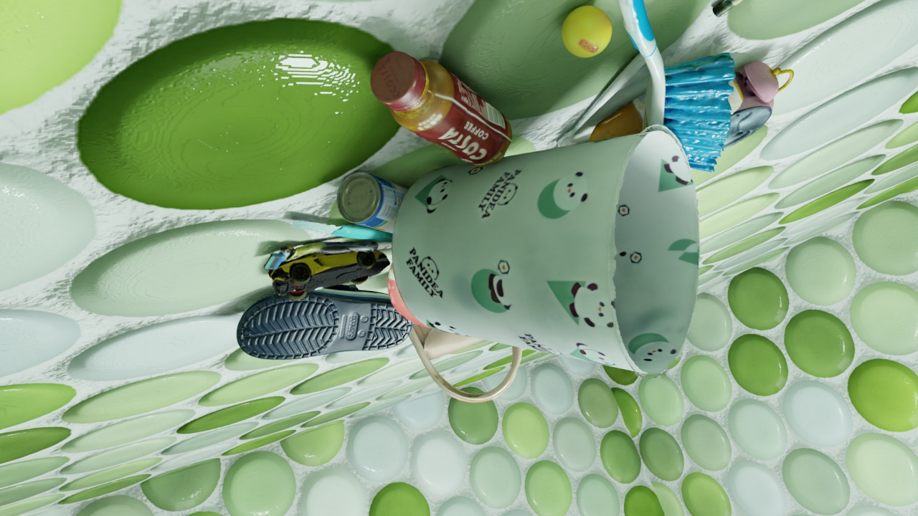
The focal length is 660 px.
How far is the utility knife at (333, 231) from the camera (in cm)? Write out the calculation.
Edge pixels: (290, 224), (391, 236)
Physical size across the view ≈ 12.3 cm
Size in the image = sqrt((391 - 290)^2 + (236 - 224)^2) = 102 px
Depth = focal length * physical size / size in the image = 660 * 12.3 / 102 = 79.6 cm
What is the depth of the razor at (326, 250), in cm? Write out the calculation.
Edge pixels: (263, 266), (390, 243)
Physical size across the view ≈ 15.7 cm
Size in the image = sqrt((390 - 263)^2 + (266 - 243)^2) = 129 px
Depth = focal length * physical size / size in the image = 660 * 15.7 / 129 = 80.3 cm
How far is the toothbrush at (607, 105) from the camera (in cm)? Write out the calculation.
Edge pixels: (642, 58), (557, 146)
Physical size across the view ≈ 13.1 cm
Size in the image = sqrt((642 - 557)^2 + (146 - 58)^2) = 122 px
Depth = focal length * physical size / size in the image = 660 * 13.1 / 122 = 70.9 cm
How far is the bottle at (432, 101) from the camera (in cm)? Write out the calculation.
Edge pixels: (377, 62), (502, 156)
Physical size across the view ≈ 13.4 cm
Size in the image = sqrt((502 - 377)^2 + (156 - 62)^2) = 156 px
Depth = focal length * physical size / size in the image = 660 * 13.4 / 156 = 56.7 cm
